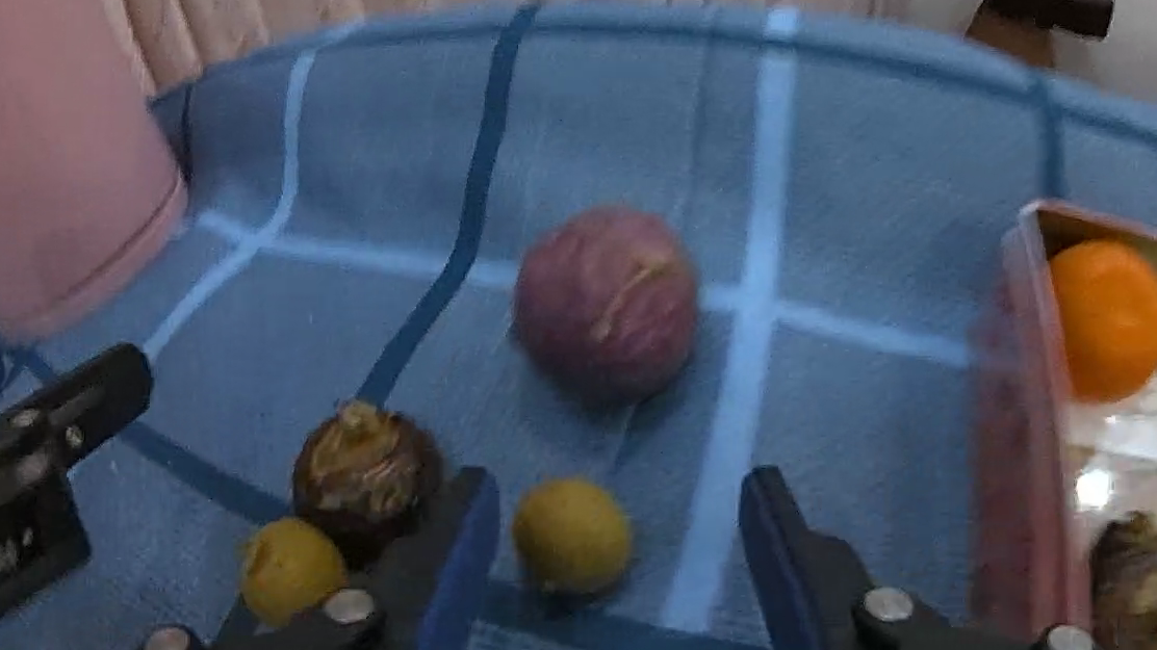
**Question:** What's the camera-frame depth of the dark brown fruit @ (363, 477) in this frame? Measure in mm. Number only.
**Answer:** 138

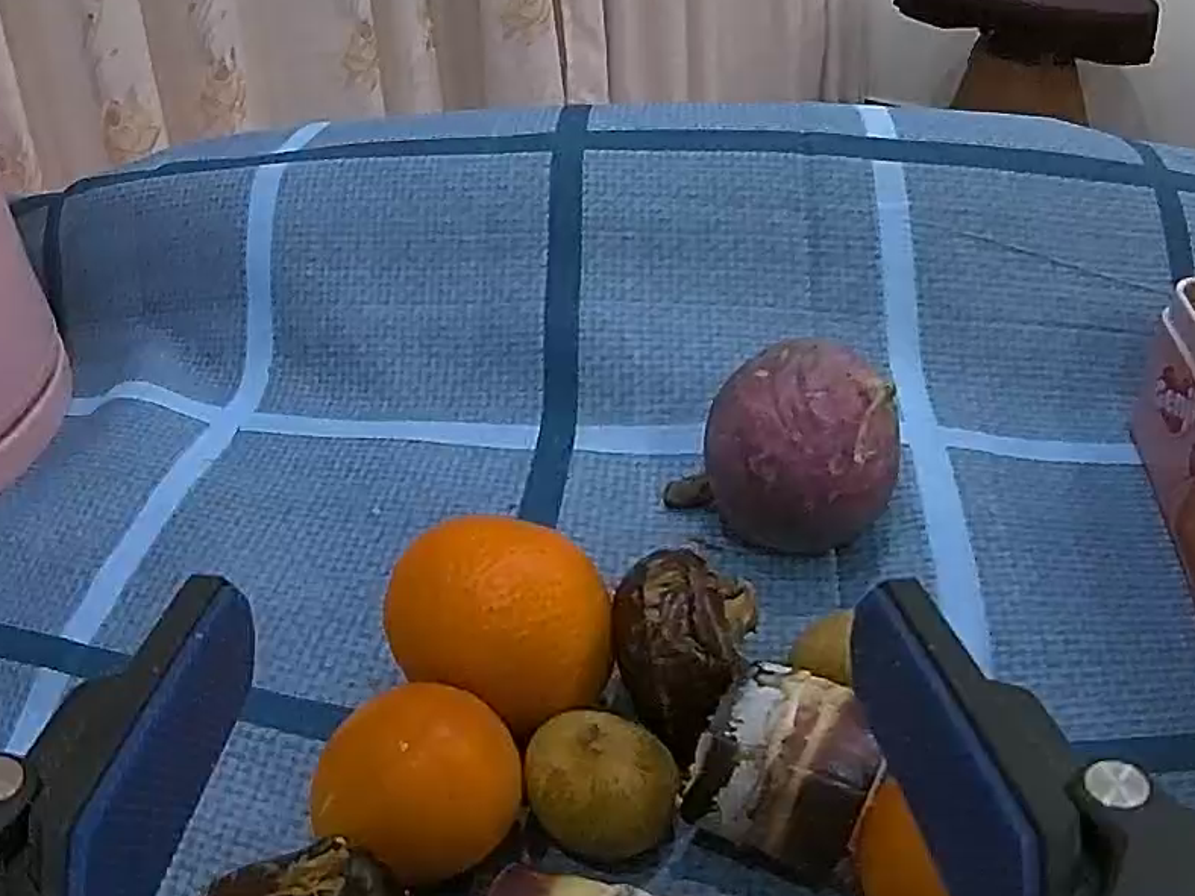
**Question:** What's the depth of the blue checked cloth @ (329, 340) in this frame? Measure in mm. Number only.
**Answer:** 301

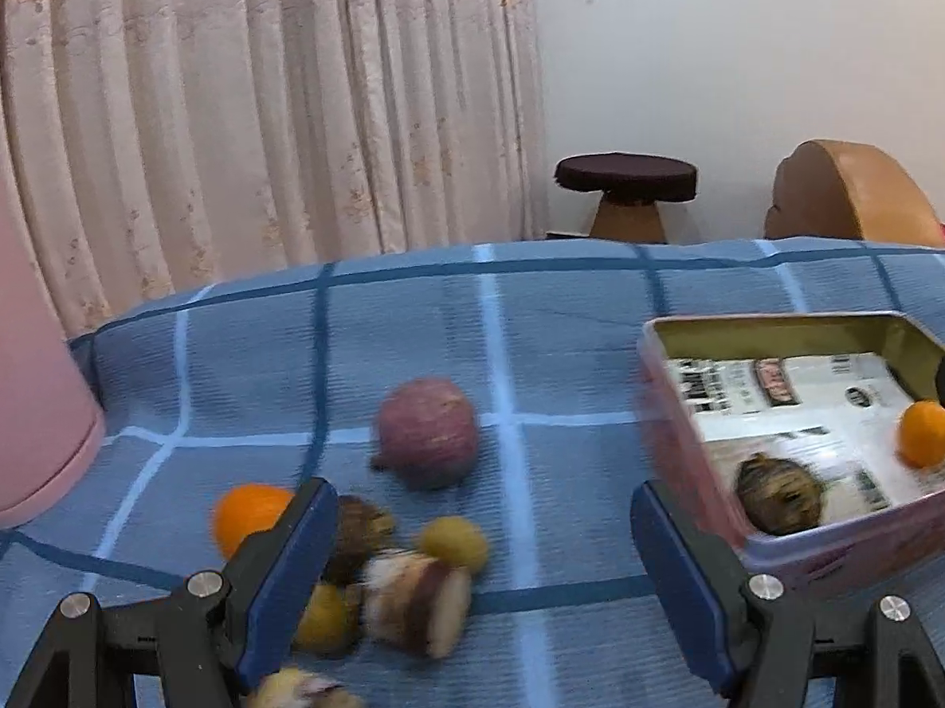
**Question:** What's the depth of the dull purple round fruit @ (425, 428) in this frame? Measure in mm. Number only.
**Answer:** 200

